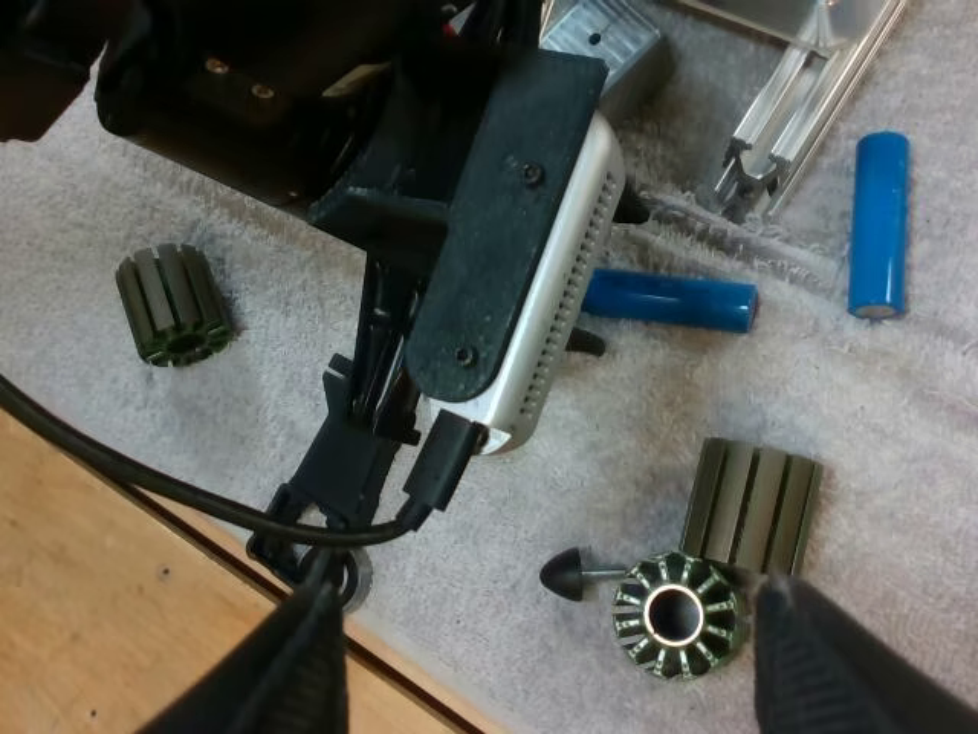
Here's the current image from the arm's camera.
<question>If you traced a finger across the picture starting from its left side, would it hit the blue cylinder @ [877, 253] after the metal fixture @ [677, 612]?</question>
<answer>yes</answer>
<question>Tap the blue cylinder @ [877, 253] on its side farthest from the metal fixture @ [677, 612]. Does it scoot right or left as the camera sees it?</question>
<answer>left</answer>
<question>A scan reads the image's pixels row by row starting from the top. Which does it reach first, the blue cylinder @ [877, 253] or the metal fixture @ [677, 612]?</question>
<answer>the blue cylinder</answer>
